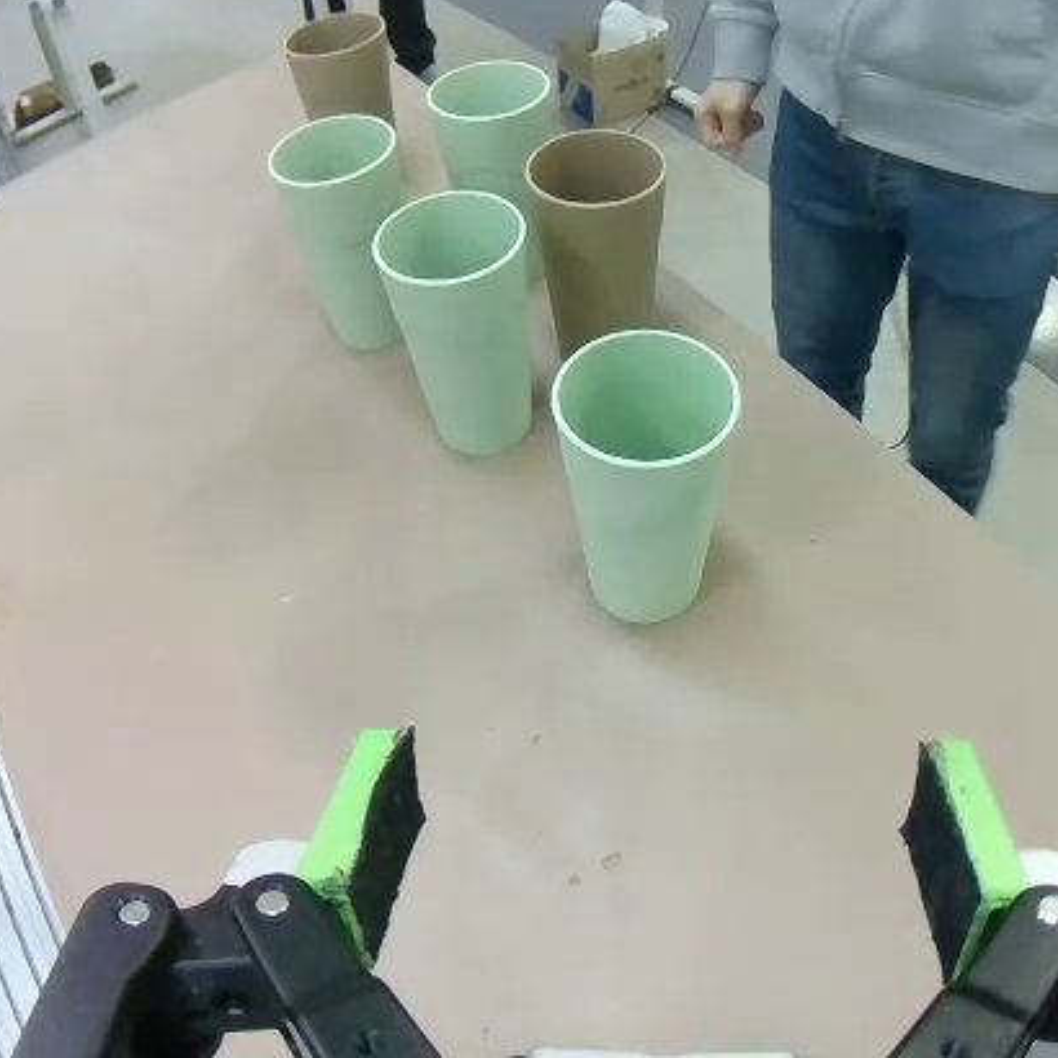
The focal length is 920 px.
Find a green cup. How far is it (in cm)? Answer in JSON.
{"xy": [646, 401], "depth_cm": 48.5}
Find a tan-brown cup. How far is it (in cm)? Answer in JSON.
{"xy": [336, 52], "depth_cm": 68.1}
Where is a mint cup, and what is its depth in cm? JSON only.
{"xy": [491, 109], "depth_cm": 65.8}
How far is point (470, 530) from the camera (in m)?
0.585
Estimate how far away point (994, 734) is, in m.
0.484
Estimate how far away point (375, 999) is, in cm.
7.7
